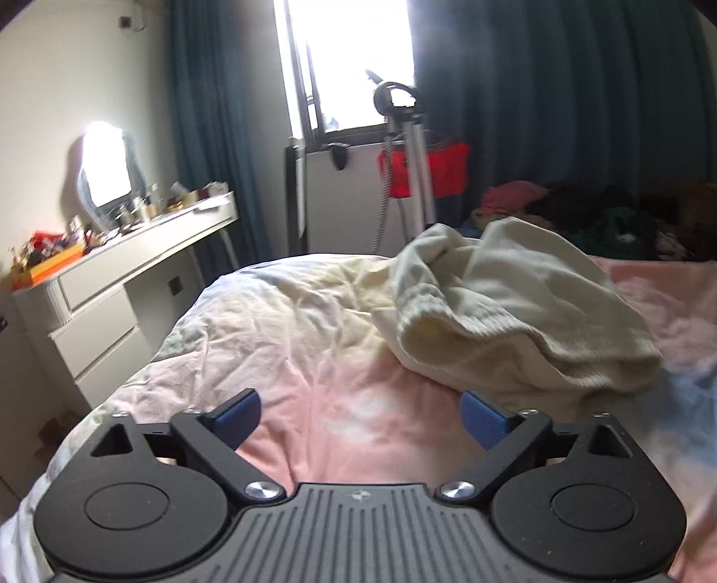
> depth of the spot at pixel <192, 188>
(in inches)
65.6 inches
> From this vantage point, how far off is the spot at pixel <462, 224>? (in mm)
1440 millimeters
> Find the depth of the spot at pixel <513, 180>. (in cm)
134.7 centimeters
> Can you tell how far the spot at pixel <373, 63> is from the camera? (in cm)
136.1 centimeters
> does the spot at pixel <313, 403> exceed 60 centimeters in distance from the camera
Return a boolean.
False
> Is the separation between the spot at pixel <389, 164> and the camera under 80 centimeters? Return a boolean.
False
